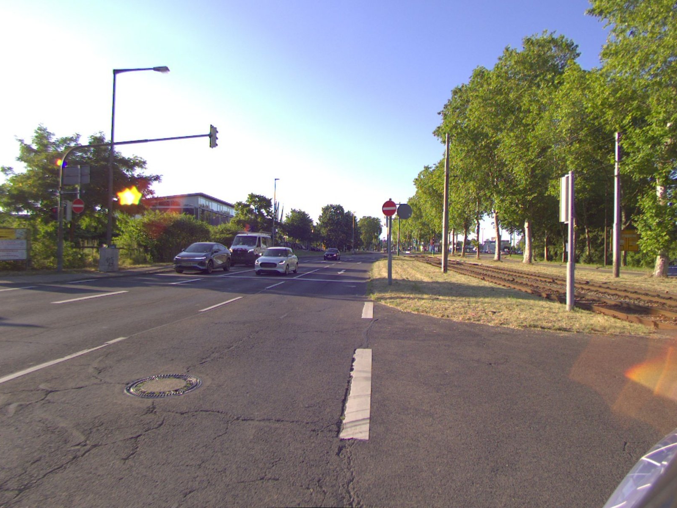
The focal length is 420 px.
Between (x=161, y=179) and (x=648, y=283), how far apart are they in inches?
979

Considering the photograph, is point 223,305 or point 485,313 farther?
point 223,305

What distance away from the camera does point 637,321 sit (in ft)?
29.3

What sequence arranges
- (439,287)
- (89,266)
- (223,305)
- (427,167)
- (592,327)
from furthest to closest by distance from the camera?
(427,167)
(89,266)
(439,287)
(223,305)
(592,327)

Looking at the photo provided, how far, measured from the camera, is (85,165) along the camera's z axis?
20.8m

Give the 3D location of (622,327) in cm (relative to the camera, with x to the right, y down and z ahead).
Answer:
(534, 132, 820)

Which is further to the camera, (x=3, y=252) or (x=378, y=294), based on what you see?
(x=3, y=252)

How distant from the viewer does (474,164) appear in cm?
4614

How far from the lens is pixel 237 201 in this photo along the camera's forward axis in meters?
56.8

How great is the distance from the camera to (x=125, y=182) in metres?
22.6

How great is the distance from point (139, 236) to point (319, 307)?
916 inches

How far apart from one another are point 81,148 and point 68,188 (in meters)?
2.57

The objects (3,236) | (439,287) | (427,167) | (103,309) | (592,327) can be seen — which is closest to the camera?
(592,327)

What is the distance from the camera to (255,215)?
55.5m

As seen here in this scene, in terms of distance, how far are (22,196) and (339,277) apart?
53.6 ft

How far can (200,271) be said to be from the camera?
76.0ft

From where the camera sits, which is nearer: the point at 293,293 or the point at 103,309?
the point at 103,309

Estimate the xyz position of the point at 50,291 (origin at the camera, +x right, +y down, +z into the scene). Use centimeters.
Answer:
(-855, 107, 1208)

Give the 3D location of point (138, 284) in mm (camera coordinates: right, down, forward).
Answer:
(-7171, 1060, 14753)

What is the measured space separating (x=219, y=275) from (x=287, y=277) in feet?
11.0

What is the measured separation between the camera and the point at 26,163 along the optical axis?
846 inches

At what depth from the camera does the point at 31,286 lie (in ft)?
43.3

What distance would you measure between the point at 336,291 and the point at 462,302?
4.98m
